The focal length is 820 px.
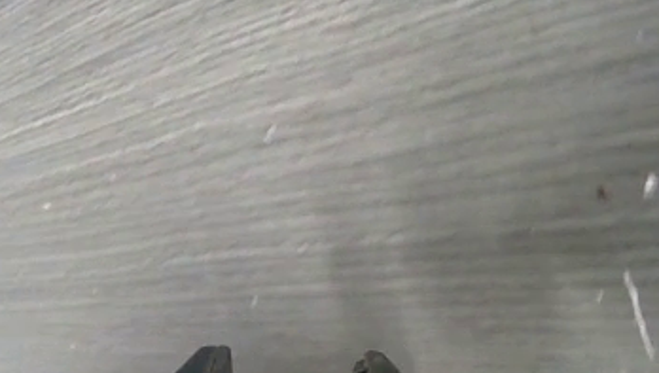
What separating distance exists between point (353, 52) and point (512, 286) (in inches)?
2.44

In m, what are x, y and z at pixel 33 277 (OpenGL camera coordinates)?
(-0.113, -0.035, -0.305)

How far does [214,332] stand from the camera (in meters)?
0.239

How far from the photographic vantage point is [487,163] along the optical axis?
0.553 feet

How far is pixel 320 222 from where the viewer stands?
0.202 m

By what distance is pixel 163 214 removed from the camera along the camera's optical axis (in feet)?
0.797

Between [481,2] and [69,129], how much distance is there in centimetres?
15.4

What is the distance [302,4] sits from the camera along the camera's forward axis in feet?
0.631

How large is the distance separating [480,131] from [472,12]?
0.076ft

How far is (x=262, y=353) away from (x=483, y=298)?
7.6cm

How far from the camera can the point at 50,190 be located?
11.13 inches

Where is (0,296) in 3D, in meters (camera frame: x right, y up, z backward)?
(-0.134, -0.045, -0.327)

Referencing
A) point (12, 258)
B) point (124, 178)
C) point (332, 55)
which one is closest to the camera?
point (332, 55)

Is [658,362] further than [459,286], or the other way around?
[459,286]

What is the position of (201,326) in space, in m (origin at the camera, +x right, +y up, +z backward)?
(-0.039, -0.042, -0.243)

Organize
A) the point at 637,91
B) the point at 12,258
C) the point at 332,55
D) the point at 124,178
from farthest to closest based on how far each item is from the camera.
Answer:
1. the point at 12,258
2. the point at 124,178
3. the point at 332,55
4. the point at 637,91

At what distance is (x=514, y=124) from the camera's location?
0.163 m

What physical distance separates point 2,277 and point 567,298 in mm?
239

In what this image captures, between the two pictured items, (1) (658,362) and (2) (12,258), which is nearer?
(1) (658,362)

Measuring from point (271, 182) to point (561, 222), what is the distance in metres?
0.078

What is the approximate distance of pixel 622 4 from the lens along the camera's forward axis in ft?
0.478

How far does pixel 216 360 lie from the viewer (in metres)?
0.135

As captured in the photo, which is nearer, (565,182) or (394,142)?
(565,182)
